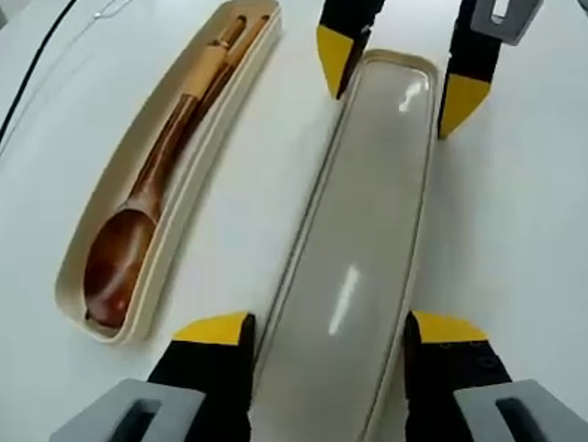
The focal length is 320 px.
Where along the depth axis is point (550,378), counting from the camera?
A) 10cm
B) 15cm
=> A
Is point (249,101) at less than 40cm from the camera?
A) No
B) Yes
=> B
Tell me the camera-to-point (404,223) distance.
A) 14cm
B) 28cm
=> A
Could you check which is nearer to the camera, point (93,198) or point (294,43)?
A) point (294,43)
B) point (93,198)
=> B
